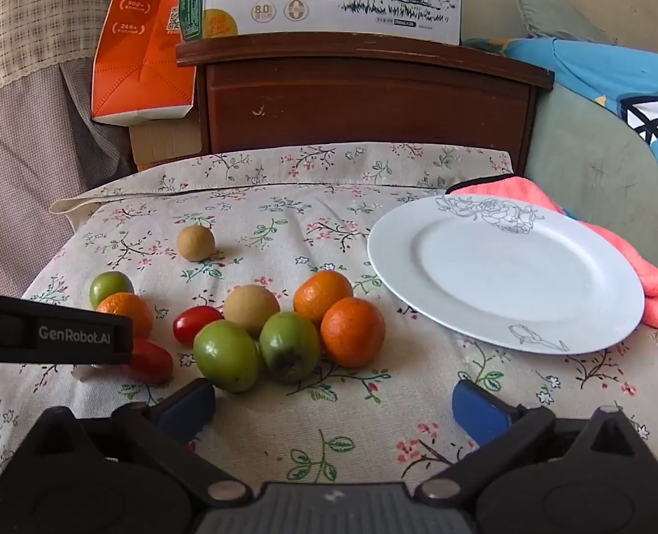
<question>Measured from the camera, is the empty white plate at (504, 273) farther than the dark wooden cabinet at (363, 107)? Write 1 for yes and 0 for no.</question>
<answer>0</answer>
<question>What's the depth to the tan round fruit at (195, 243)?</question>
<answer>Around 0.240 m.</answer>
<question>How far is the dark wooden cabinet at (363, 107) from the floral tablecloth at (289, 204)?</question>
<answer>Around 0.176 m.</answer>
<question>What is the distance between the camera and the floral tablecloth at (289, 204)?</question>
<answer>Around 0.334 m.</answer>
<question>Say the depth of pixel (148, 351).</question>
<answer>Around 0.149 m.</answer>
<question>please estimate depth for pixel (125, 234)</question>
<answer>Around 0.287 m.</answer>
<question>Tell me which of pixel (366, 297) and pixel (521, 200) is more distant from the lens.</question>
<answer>Pixel (521, 200).</answer>
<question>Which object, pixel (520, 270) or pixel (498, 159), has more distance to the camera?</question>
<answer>Pixel (498, 159).</answer>
